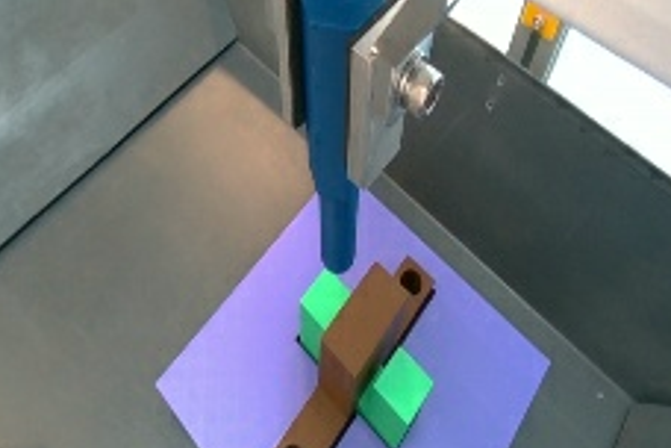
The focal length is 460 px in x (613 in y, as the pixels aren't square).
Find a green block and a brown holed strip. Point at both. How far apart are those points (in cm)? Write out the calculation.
Green block: at (398, 393), depth: about 30.9 cm
Brown holed strip: at (381, 310), depth: about 30.7 cm
Difference across the image: about 4.4 cm
Depth difference = 30.9 - 30.7 = 0.2 cm
Distance = sqrt(difference across the image^2 + depth difference^2) = sqrt(4.4^2 + 0.2^2) = 4.4 cm
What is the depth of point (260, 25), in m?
0.563
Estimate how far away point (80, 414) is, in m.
0.408
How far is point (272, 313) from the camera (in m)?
0.391
